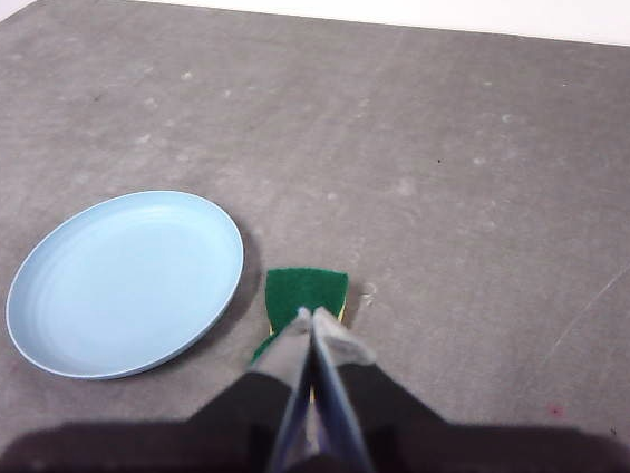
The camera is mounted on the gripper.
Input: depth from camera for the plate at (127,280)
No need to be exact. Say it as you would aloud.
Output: Four hundred fifty-one millimetres
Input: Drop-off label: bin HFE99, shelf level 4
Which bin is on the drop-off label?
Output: The drop-off label says bin HFE99.
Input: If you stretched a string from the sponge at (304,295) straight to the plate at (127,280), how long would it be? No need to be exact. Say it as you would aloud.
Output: One hundred seventy-one millimetres
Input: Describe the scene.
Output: A light blue round plate lies on a worn grey surface, with a green sponge to its right. The gripper's fingers reach in from the bottom of the view, partly covering the sponge. A white strip runs along the top edge.
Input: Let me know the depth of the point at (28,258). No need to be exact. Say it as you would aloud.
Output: Four hundred forty-nine millimetres
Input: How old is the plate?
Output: Can't tell from a photo.
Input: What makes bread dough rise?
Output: Usually yeast.
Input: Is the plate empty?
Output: Yes, there is nothing on the plate.
